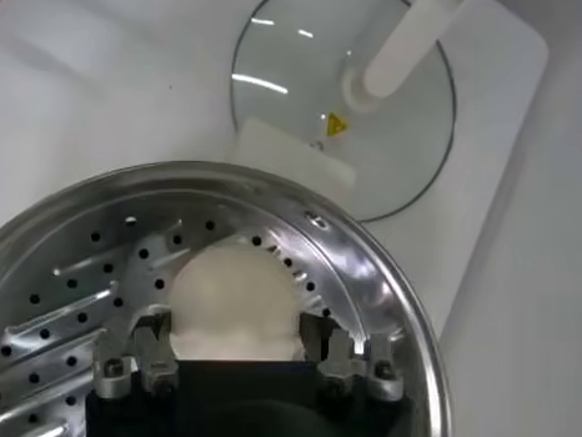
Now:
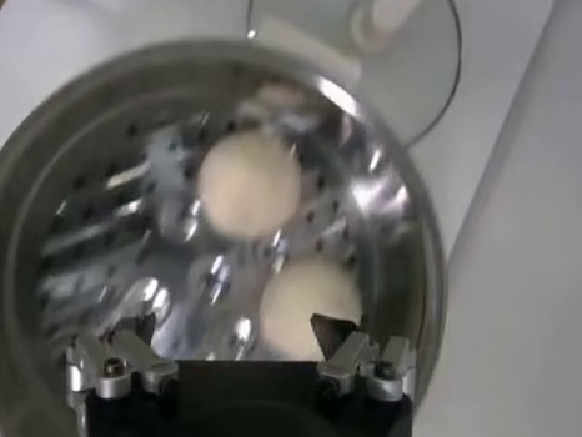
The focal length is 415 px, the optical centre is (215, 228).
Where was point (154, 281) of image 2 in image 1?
hidden
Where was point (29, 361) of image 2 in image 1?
out of view
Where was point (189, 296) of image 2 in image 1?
hidden
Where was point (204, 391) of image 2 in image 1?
on the gripper
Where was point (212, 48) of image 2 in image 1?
[196, 169]
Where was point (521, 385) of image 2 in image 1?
out of view
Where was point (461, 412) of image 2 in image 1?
out of view
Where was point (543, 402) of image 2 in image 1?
out of view
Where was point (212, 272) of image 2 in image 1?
hidden
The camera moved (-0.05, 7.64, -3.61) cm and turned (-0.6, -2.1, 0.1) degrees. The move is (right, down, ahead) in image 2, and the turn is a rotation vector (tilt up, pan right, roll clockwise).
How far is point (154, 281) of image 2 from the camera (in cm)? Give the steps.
Match in image 1: hidden, so can't triangulate
Estimated depth ≈ 30.9 cm
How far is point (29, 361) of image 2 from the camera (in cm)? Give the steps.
Match in image 1: out of view, so can't triangulate
Estimated depth ≈ 28.2 cm
